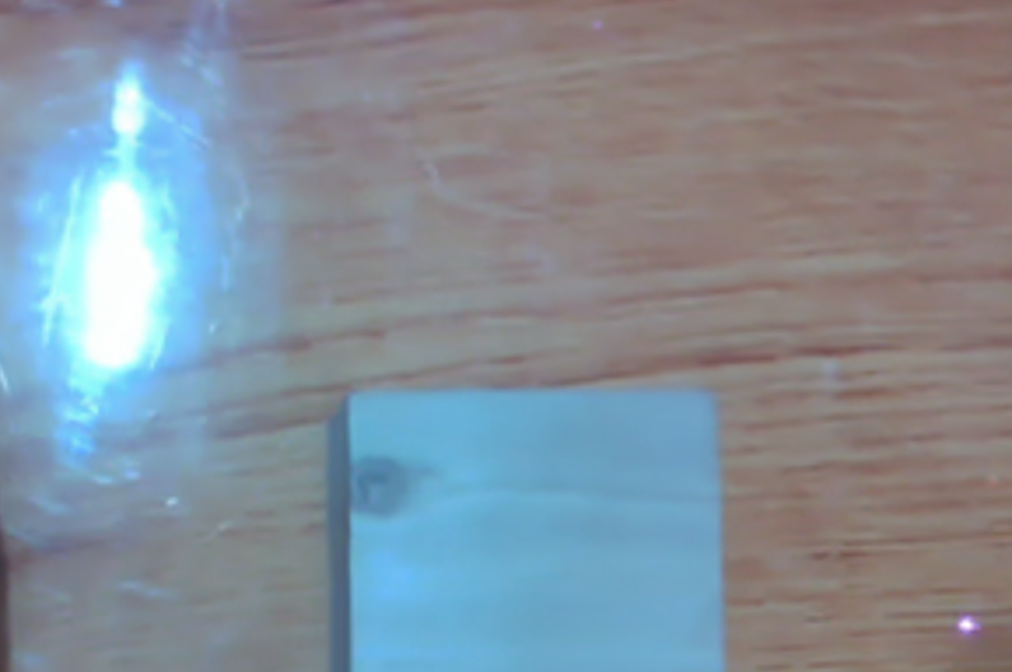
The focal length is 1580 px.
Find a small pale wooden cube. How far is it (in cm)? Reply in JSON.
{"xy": [527, 523], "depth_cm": 21.0}
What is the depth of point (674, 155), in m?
0.264
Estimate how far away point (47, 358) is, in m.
0.257
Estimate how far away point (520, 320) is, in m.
0.261
